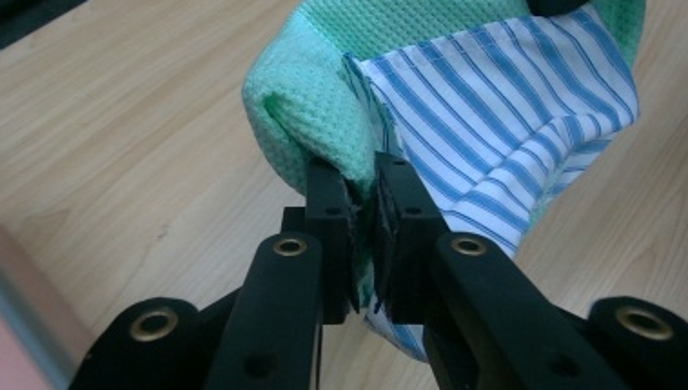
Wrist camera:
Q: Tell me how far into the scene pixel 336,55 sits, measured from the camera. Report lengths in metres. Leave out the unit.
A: 0.12
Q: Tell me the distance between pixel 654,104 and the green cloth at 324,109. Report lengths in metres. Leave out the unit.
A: 0.31
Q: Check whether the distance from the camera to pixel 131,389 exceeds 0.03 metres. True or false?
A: True
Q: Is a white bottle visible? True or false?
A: False
